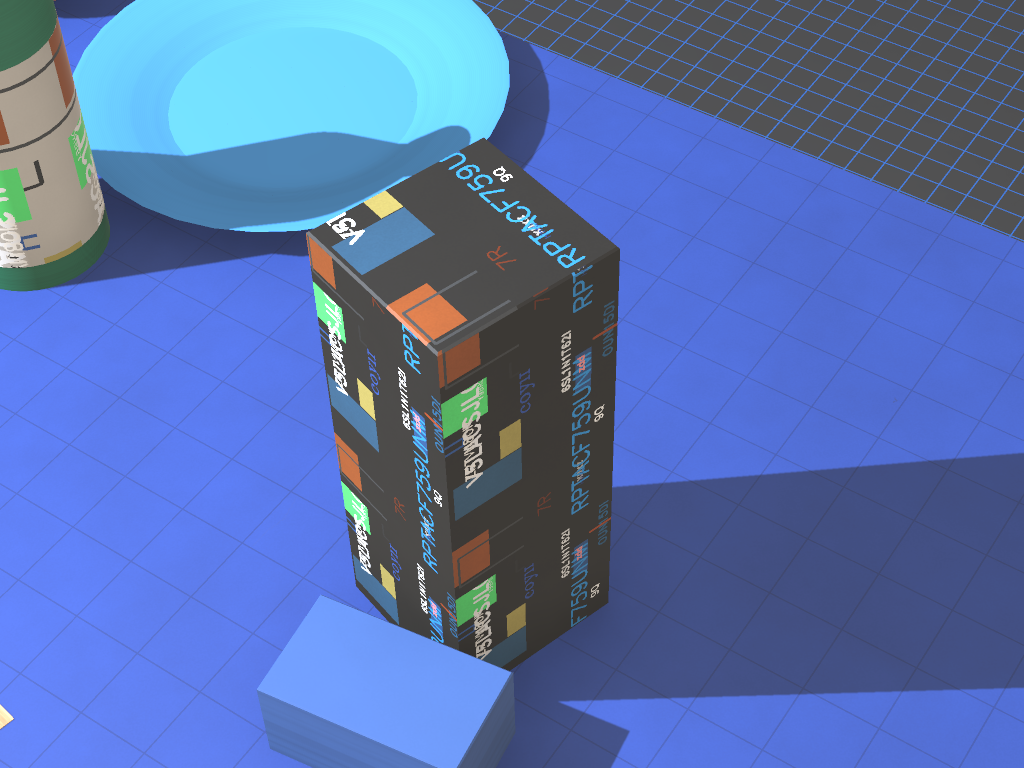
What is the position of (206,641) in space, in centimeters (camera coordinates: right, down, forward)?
(-11.7, 9.9, 70.7)

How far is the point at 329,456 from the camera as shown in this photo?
76.7cm

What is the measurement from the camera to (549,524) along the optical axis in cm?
64.7

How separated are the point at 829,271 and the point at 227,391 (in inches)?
10.82

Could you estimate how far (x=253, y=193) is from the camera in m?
0.865

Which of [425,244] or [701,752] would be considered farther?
[701,752]

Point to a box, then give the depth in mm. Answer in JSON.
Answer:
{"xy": [472, 402], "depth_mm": 569}

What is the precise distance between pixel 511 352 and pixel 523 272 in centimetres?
2.5

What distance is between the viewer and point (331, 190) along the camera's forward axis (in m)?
0.864

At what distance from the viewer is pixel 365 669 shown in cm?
64.8

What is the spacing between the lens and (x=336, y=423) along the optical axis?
645 mm

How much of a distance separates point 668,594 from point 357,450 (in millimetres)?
150

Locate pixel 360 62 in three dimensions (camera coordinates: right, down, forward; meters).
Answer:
(-0.077, -0.163, 0.934)

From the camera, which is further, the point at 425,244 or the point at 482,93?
the point at 482,93

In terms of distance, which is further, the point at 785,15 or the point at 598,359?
the point at 785,15

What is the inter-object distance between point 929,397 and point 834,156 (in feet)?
3.428

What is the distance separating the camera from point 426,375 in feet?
1.827

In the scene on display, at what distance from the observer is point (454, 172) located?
59.6 cm
